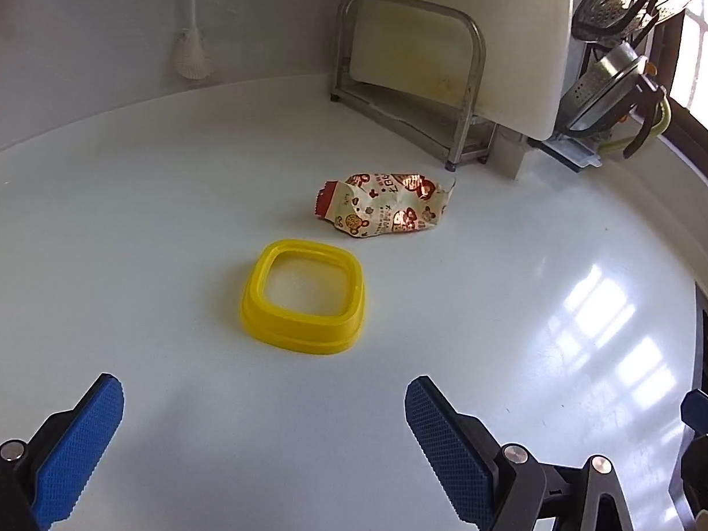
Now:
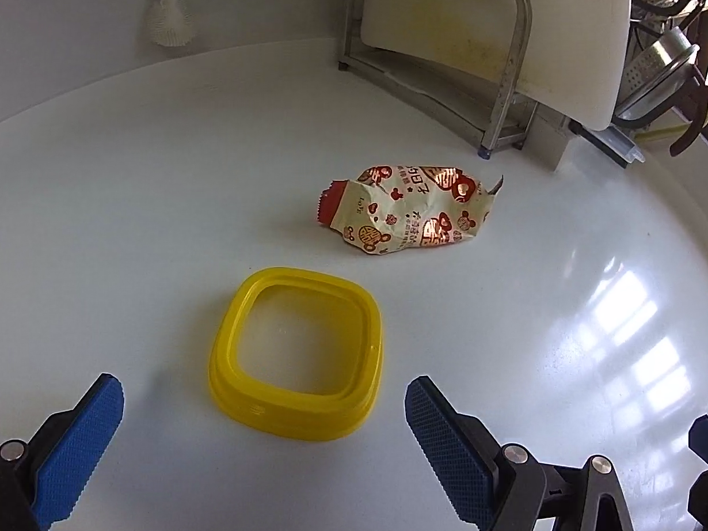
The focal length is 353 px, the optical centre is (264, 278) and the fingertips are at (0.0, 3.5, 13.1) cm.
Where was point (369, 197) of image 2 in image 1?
[352, 193]
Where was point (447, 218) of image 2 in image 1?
[413, 211]
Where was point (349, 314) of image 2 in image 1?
[340, 271]
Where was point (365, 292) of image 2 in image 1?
[352, 257]
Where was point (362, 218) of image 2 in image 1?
[348, 209]
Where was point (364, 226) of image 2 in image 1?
[349, 214]
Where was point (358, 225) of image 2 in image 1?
[345, 214]
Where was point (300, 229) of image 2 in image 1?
[301, 220]
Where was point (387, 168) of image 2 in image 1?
[366, 175]
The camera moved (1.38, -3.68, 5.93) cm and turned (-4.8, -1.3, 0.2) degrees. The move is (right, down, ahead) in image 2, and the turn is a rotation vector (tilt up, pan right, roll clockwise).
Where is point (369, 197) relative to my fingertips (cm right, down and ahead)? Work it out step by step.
In image 1: (352, 193)
Lens distortion: small
Without the rotation = (352, 193) rotated by (4.8, 1.3, -0.2) degrees = (362, 160)
Parallax in y = 160 - 197 = -37 px
Pixels from centre = 160 - 278 = -118 px
Depth = (focal length * move down - pixels from centre * move ahead) / parallax = (353 * (-3.68) - (-118) * 5.93) / (-37) = (-1299.04 - (-699.74)) / (-37) = -599.3 / (-37) = 16.2 cm
Right of the camera ≈ 5.0 cm
Down from the camera ≈ -3.9 cm
From the fingertips = (right, down, depth) - fingertips = (5.0, -3.9, 16.2) - (0.0, 3.5, 13.1) = (5.0, -7.4, 3.1) cm
If I closed now, would that point be between the fingertips? no
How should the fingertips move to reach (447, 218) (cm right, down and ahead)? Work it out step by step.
In image 1: (413, 211)
Lens distortion: significant, but it mostly cancels in the depth
Without the rotation = (413, 211) rotated by (4.8, 1.3, -0.2) degrees = (425, 178)
Parallax in y = 178 - 218 = -40 px
Pixels from centre = 178 - 278 = -100 px
Depth = (focal length * move down - pixels from centre * move ahead) / parallax = (353 * (-3.68) - (-100) * 5.93) / (-40) = (-1299.04 - (-593)) / (-40) = -706.04 / (-40) = 17.7 cm
Right of the camera ≈ 10.2 cm
Down from the camera ≈ -3.4 cm
From the fingertips = (right, down, depth) - fingertips = (10.2, -3.4, 17.7) - (0.0, 3.5, 13.1) = (10.2, -6.9, 4.6) cm
If I closed now, would that point be between the fingertips? no
